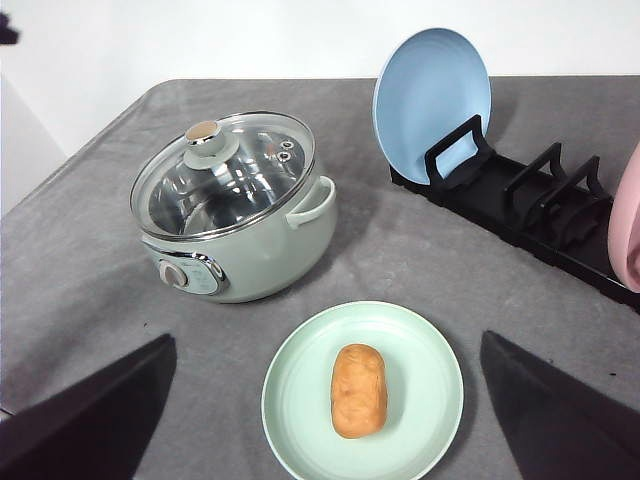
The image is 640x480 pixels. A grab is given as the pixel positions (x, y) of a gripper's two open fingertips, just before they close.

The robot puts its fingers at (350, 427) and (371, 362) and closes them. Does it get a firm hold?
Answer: No

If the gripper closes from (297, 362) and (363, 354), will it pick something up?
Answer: No

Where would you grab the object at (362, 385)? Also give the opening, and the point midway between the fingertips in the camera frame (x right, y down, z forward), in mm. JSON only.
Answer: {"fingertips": [[325, 396], [398, 390]], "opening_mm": 72, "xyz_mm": [32, 151, 443]}

